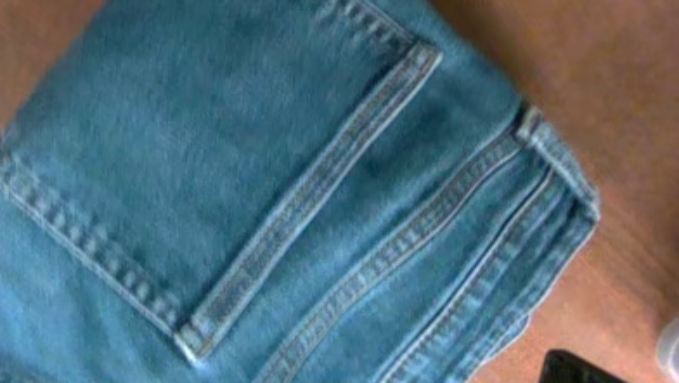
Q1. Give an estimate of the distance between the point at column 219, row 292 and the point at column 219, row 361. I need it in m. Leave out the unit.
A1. 0.028

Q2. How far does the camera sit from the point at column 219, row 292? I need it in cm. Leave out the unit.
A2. 20.9

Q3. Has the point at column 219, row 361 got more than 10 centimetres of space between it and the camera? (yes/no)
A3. Yes

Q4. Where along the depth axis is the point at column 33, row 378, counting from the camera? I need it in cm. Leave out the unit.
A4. 19.2

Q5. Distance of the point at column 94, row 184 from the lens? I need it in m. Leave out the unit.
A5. 0.190

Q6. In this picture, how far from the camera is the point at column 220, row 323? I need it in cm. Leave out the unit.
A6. 21.1

